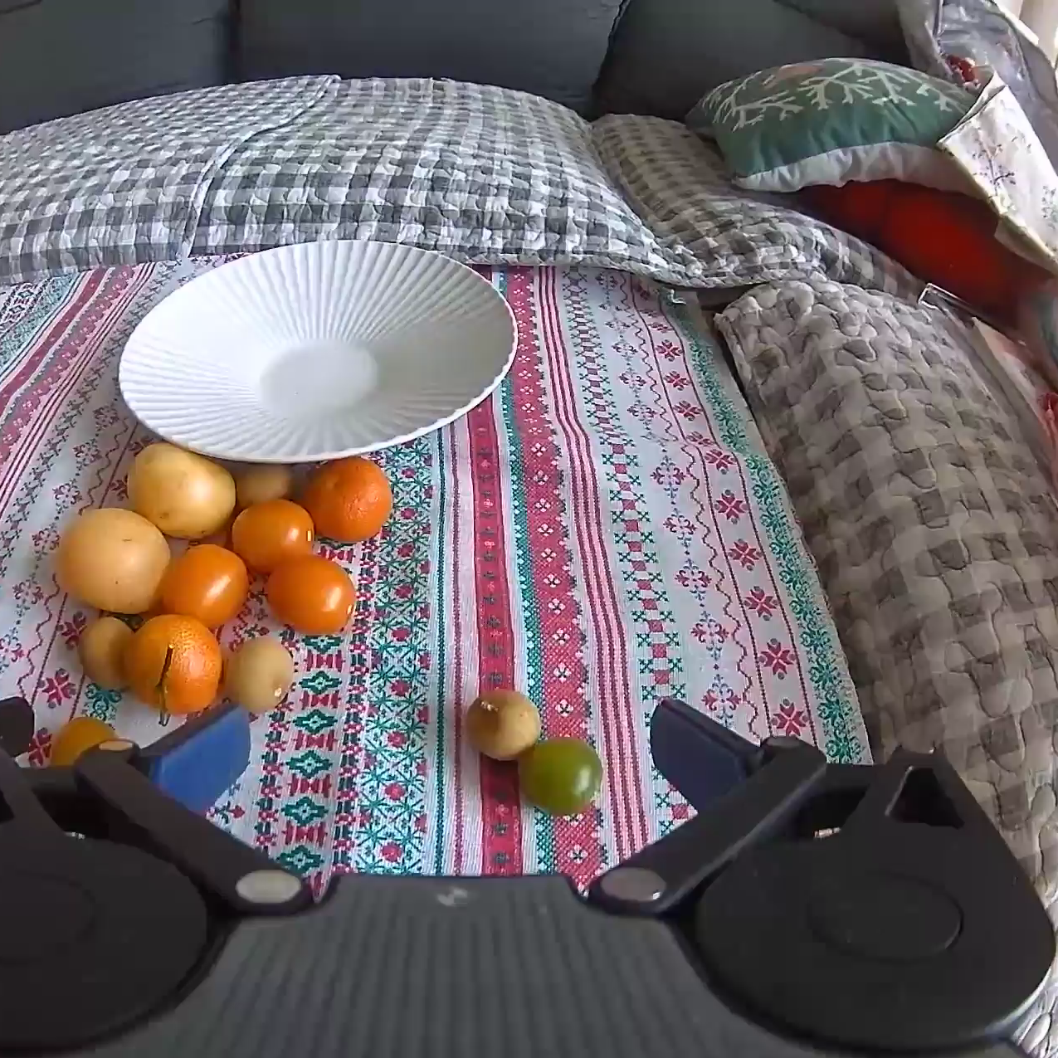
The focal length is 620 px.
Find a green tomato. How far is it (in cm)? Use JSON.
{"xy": [562, 769], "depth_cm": 19.9}
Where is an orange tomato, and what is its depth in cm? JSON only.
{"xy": [309, 593], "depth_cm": 23.4}
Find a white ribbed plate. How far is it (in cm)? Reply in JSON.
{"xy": [327, 350], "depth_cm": 34.9}
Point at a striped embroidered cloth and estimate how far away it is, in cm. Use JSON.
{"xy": [594, 544], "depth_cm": 28.1}
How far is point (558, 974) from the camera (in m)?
0.04
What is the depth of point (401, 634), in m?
0.25
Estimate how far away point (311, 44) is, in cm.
64.7
